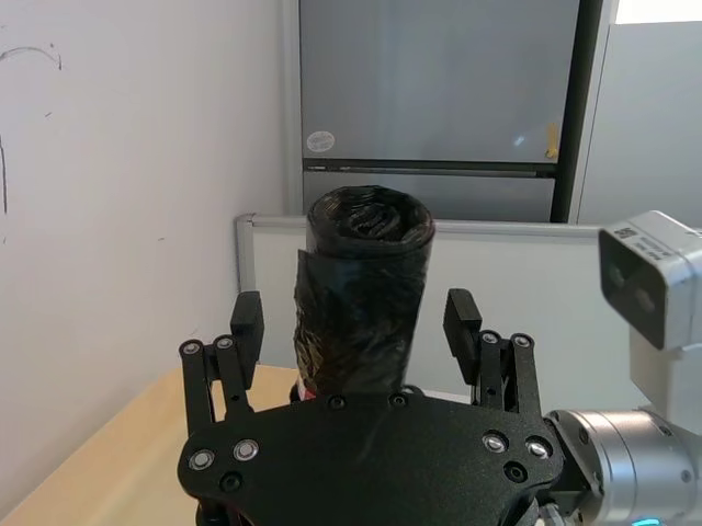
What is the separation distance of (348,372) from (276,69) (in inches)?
36.35

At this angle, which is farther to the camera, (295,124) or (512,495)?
(295,124)

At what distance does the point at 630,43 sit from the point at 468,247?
22.29 inches

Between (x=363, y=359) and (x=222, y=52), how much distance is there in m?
0.722

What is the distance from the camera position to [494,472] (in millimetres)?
96

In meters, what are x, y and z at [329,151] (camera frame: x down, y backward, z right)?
(-0.280, -1.040, -0.053)

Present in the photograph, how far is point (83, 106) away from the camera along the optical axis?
450mm

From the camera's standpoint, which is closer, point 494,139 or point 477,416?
point 477,416

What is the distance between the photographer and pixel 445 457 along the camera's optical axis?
0.099 meters

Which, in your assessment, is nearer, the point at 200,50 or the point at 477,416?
the point at 477,416

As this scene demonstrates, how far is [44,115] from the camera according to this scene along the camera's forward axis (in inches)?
15.98

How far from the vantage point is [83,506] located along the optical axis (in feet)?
1.332

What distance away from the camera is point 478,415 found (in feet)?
0.359

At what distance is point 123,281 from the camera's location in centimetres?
52.7

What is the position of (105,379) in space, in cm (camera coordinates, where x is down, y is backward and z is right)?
(13.3, -51.1, -29.3)

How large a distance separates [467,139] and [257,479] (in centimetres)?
100.1

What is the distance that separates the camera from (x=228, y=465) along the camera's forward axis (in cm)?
9.9

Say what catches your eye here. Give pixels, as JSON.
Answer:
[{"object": "garbage bag", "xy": [365, 296]}]
